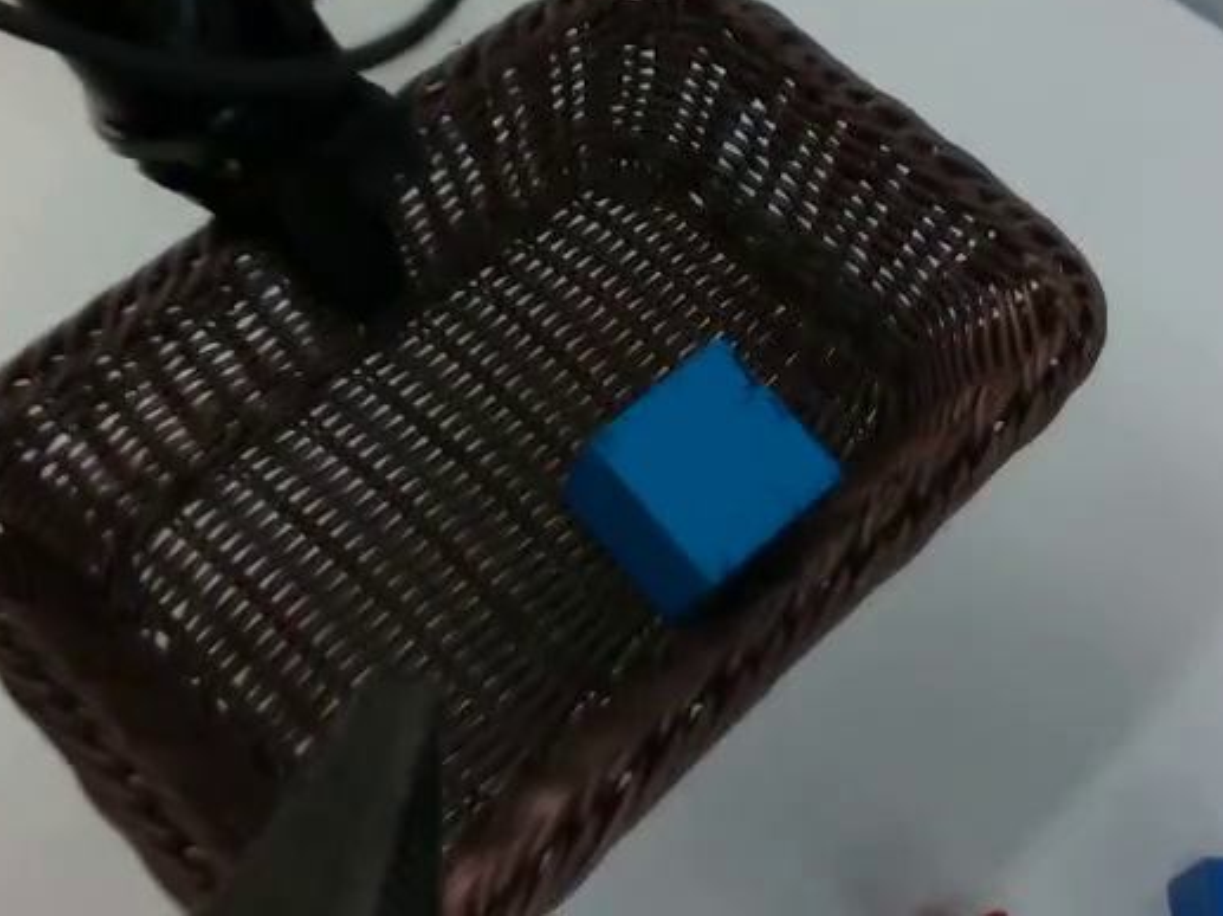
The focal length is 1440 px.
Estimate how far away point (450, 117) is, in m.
0.470
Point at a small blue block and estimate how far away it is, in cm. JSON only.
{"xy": [706, 465], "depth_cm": 42.0}
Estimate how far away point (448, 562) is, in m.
0.465
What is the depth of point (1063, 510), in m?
0.483
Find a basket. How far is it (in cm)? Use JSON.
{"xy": [223, 502], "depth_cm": 47.8}
